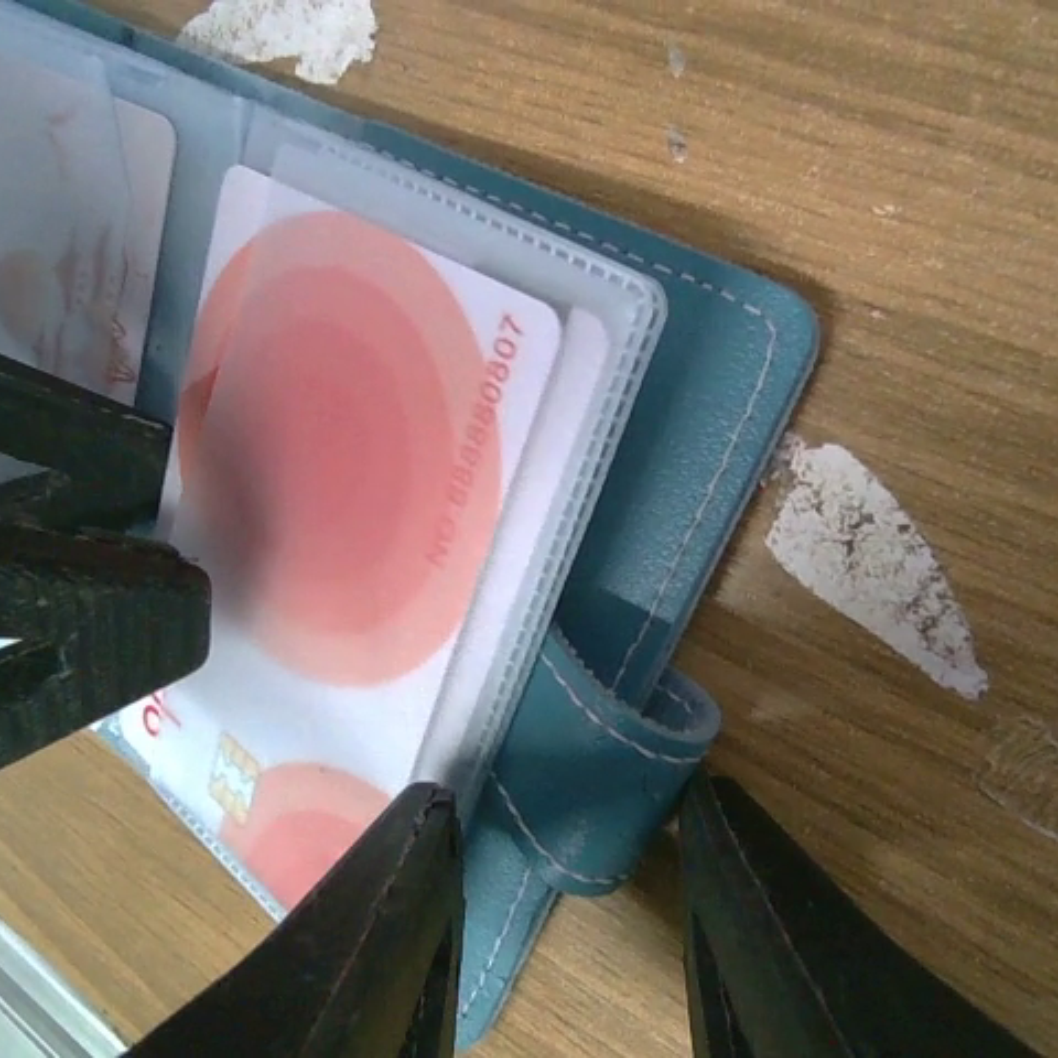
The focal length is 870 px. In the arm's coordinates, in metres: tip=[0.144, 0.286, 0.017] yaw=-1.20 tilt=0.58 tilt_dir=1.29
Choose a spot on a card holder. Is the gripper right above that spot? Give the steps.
Card holder: pixel (611, 732)
Spot straight below the gripper: (572, 828)
Error right in the image ≈ 0.008 m
Error up in the image ≈ 0.014 m
Image right, in the arm's axes = (cos(yaw), sin(yaw)) = (cos(-1.20), sin(-1.20)) = (0.362, -0.932)
Image up, in the arm's axes = (-sin(yaw), cos(yaw)) = (0.932, 0.362)
Move = error right · image right + error up · image up = 0.008 · (0.362, -0.932) + 0.014 · (0.932, 0.362) = (0.016, -0.002) m
Target = tip + move = (0.144, 0.286) + (0.016, -0.002) = (0.160, 0.284) m
Distance to move = √(0.016² + (-0.002)²) = 0.016 m
Lined up (within 0.02 m)? 0.016 < 0.02, so yes
